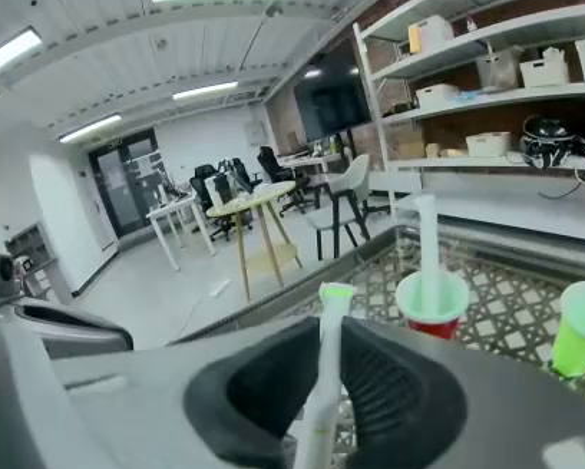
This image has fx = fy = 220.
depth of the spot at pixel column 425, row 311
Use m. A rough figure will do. 0.20
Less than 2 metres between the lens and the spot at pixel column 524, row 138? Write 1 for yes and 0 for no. 1
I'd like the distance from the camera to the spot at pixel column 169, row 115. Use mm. 4467
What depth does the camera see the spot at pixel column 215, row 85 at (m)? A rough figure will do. 3.43
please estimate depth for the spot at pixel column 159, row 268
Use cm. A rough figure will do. 299
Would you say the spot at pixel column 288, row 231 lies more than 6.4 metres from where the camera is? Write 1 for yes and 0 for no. 0
